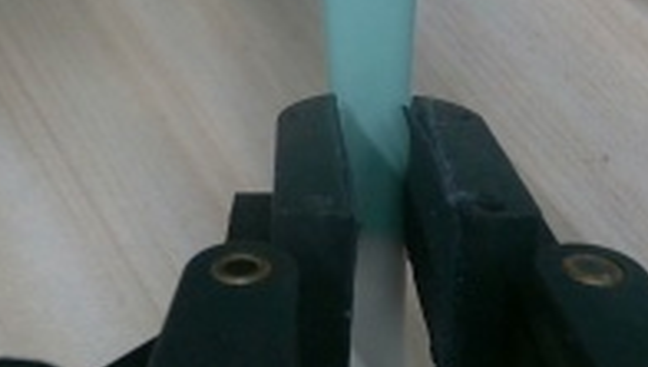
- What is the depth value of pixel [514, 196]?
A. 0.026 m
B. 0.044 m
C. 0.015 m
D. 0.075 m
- D.
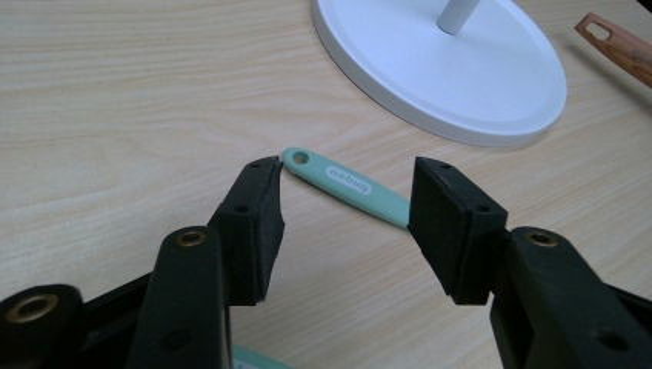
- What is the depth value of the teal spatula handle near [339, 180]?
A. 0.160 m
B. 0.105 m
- A.
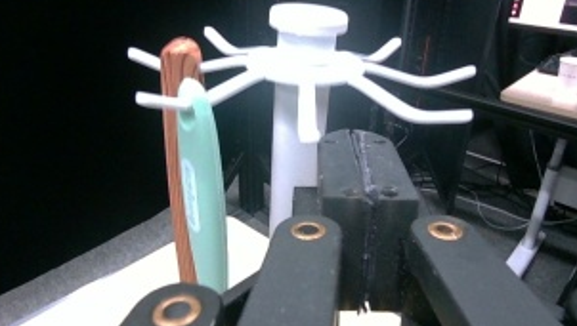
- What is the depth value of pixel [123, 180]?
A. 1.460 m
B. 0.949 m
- A.
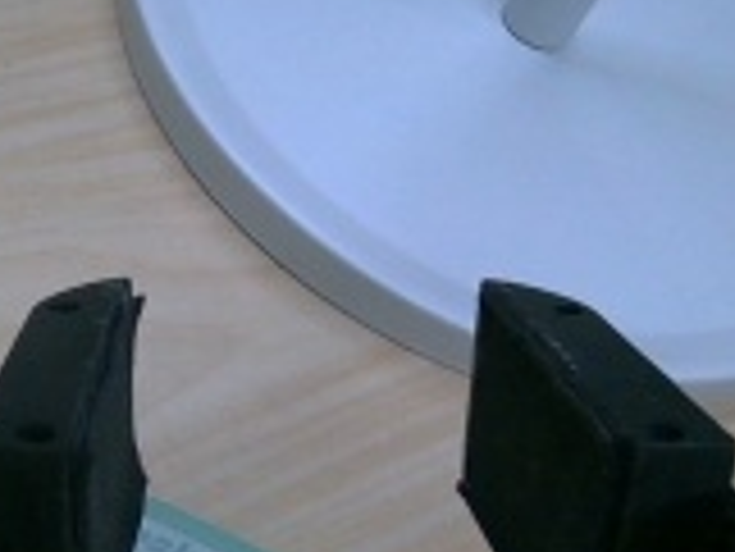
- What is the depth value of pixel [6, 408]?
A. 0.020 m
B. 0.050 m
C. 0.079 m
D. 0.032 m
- C.
